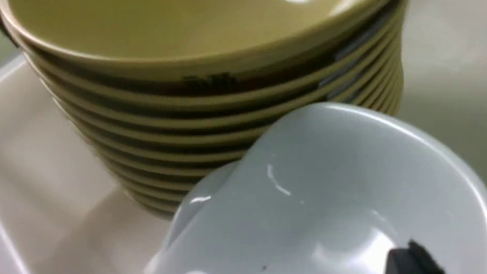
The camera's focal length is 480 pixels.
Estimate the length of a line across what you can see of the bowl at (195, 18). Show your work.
Real size ≈ 17.8 cm
Opposite edges: (7, 20), (364, 20)
Size in pixels = 364 - 7 = 357 px
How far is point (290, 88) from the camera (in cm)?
22.2
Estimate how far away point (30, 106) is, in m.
0.396
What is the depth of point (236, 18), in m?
0.361
